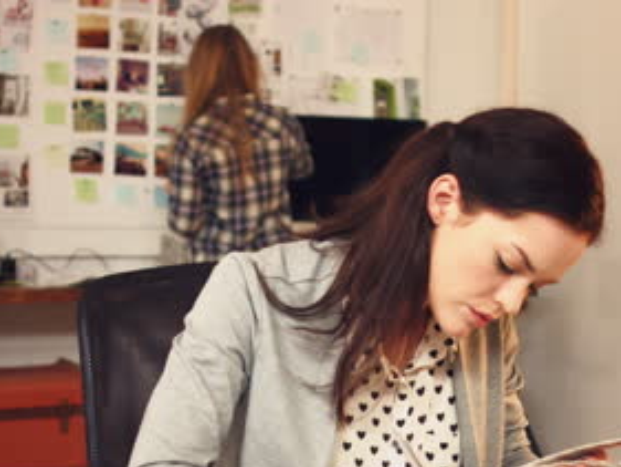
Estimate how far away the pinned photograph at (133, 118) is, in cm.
385.0
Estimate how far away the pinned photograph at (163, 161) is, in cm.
387.7
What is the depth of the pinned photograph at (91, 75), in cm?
378.8
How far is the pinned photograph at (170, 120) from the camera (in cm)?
388.9
